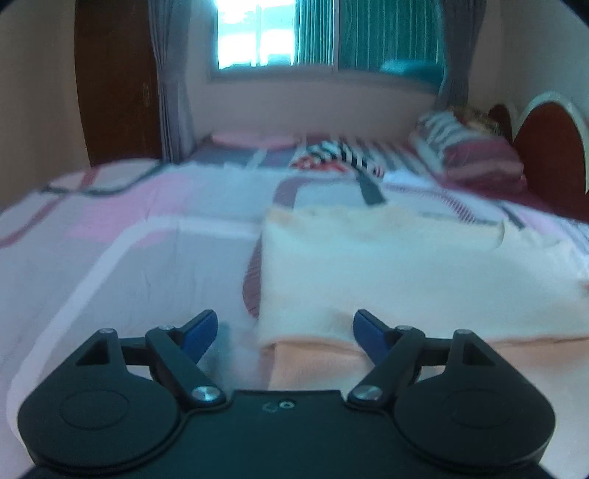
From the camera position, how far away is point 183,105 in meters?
1.501

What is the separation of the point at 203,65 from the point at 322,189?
1.688 meters

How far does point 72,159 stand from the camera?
5.261ft

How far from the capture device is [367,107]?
1.537 m

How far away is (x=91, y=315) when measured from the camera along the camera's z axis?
15.5 cm

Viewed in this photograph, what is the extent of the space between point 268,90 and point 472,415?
5.966ft

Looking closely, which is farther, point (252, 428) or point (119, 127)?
point (119, 127)

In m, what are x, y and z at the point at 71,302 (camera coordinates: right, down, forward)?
(-0.168, 0.040, 0.161)

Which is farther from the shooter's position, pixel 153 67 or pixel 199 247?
pixel 153 67

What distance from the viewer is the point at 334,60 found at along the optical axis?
4.710ft

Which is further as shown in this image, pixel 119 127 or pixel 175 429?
pixel 119 127

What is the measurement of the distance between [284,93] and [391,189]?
1.498 m

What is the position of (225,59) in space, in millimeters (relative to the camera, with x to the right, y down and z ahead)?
(-438, -1332, 1538)

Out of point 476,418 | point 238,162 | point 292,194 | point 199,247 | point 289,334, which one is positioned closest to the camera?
point 476,418

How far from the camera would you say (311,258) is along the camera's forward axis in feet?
0.704

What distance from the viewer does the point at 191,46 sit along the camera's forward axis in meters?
1.332

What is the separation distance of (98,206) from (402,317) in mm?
350

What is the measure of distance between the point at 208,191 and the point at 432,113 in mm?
1622

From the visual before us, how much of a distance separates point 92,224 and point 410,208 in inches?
14.64

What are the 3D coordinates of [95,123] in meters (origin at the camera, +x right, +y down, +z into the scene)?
(-1.508, -0.994, 1.572)

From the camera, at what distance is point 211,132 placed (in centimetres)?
164.4

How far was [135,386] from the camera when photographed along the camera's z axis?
5.7 cm

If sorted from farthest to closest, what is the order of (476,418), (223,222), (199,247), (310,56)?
(310,56) → (223,222) → (199,247) → (476,418)
